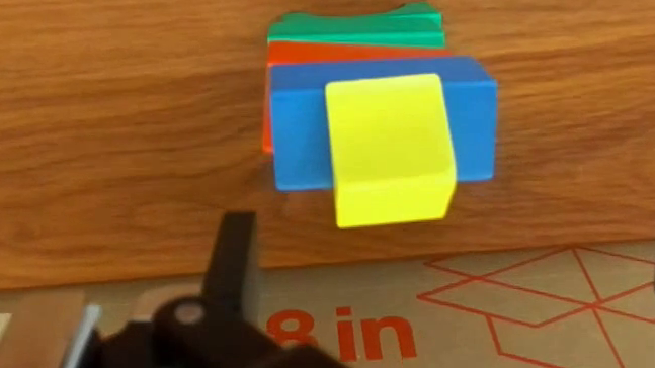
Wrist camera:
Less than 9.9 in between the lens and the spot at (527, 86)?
no
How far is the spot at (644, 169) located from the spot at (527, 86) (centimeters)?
7.2 cm
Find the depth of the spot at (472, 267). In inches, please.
14.3 in
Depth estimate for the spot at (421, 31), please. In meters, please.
0.256 m
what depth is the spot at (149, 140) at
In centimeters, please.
33.1 cm
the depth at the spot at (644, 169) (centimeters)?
34.4 cm
